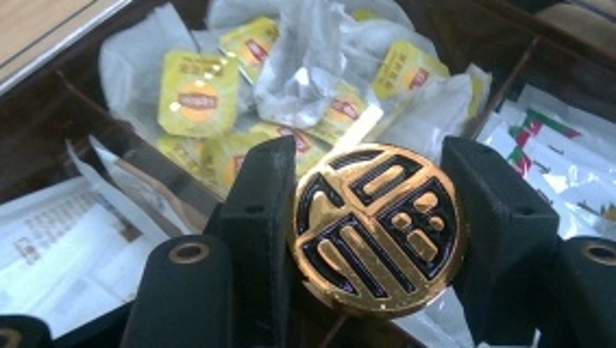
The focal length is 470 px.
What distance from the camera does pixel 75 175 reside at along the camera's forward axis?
184 mm

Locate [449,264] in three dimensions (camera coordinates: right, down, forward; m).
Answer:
(0.026, 0.017, 0.087)

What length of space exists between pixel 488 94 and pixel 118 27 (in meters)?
0.140

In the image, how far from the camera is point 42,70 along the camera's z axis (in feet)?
0.512

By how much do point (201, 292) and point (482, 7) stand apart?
16.6 centimetres

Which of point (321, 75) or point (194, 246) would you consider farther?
point (321, 75)

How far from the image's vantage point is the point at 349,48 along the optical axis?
8.04 inches

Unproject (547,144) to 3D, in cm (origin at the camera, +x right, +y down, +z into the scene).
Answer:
(9.0, -1.1, 17.4)

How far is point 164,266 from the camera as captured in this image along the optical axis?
0.230ft

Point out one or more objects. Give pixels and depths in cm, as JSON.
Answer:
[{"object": "round gold knob", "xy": [375, 231], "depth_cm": 9.2}]

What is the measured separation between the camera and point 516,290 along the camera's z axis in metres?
0.077

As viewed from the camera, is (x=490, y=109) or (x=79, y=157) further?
(x=490, y=109)

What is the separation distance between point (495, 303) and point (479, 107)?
10.8 centimetres

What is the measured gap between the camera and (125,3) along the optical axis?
17.1cm

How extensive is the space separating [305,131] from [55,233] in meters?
0.094

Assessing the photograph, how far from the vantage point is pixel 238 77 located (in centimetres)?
18.0

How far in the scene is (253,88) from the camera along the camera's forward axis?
0.181 m

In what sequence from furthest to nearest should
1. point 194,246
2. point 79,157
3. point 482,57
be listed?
point 482,57 > point 79,157 > point 194,246
